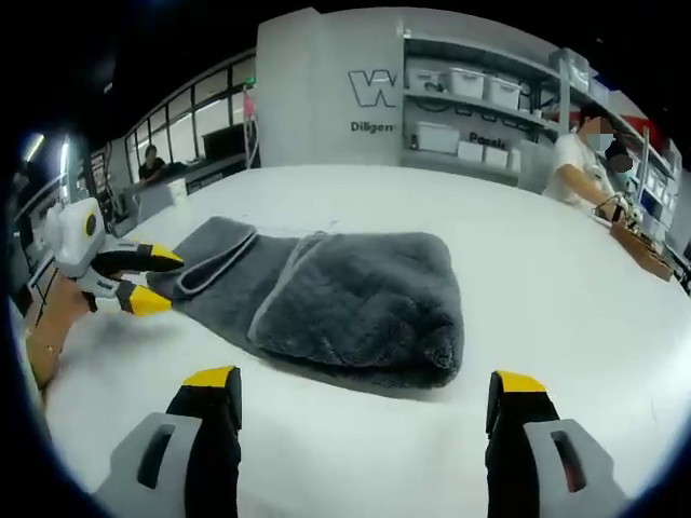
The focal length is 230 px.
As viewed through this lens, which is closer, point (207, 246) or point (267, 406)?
point (267, 406)

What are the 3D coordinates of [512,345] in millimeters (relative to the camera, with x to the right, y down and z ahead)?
(147, 74, 174)

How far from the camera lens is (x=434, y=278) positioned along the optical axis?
0.184 m

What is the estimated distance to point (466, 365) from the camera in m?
0.164

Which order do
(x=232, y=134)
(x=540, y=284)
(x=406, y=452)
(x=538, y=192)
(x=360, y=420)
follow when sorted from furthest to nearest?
(x=232, y=134) > (x=538, y=192) > (x=540, y=284) > (x=360, y=420) > (x=406, y=452)

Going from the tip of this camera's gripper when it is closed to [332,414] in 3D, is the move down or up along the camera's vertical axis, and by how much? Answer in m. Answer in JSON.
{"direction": "down", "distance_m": 0.047}

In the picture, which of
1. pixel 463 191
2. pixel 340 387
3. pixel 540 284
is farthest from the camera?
pixel 463 191

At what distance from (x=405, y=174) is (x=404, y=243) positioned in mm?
603

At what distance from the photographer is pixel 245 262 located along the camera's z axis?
0.274 metres

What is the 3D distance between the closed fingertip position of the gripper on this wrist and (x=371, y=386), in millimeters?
41

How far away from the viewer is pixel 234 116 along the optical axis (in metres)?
2.616

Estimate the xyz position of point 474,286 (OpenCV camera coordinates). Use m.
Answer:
(0.138, 0.021, 0.248)

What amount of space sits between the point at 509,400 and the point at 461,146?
2193mm

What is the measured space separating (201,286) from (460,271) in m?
0.317

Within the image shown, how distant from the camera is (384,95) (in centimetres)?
192.6

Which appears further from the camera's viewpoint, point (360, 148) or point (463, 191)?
point (360, 148)

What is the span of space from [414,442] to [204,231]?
39.5 centimetres

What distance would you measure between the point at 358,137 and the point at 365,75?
779mm

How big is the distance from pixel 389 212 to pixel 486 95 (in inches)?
73.37

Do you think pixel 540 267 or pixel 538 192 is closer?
pixel 540 267

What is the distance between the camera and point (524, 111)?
154.6 cm

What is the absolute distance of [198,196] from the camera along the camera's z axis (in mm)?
645

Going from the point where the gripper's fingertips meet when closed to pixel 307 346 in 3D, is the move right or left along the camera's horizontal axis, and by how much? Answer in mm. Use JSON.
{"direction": "left", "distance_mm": 47}

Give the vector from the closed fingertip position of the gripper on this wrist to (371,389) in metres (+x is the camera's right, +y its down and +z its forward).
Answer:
(-0.001, 0.033, 0.025)

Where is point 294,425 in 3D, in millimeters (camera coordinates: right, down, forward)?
(-45, 109, 127)

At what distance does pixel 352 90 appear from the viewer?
194.2 centimetres

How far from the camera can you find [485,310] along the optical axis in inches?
8.45
